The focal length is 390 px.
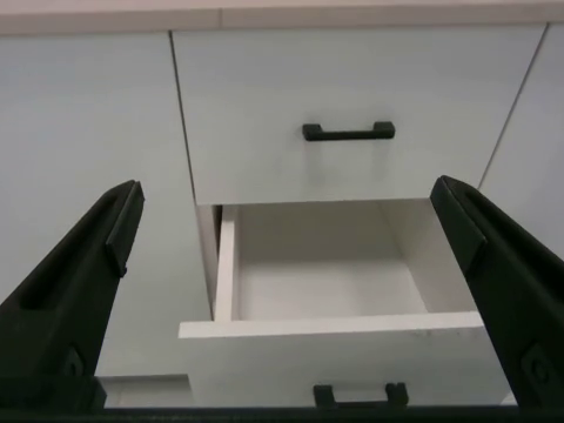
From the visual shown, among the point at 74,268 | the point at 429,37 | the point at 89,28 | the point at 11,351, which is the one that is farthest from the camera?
the point at 429,37

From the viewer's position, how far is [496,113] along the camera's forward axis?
0.45 metres

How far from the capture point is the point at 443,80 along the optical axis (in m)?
0.42

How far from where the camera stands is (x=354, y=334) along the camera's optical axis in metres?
0.37

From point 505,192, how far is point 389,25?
292mm

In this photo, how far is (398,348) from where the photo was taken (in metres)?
0.39

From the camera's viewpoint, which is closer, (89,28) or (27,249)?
(89,28)

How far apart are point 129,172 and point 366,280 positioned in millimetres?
392

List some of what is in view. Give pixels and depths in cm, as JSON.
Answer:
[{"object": "open drawer", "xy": [334, 326], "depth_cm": 37.1}]

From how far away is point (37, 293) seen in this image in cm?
8.0

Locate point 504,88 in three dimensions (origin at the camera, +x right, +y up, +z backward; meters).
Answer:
(0.242, 0.134, -0.437)

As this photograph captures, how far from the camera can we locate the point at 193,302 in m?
0.59

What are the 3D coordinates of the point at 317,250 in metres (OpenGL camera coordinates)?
(0.059, -0.068, -0.667)

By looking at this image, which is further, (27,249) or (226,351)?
(27,249)

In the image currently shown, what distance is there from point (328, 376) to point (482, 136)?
0.33 meters

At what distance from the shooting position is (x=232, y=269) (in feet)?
1.51

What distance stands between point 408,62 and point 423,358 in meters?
0.31

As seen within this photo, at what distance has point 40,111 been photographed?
1.298 ft
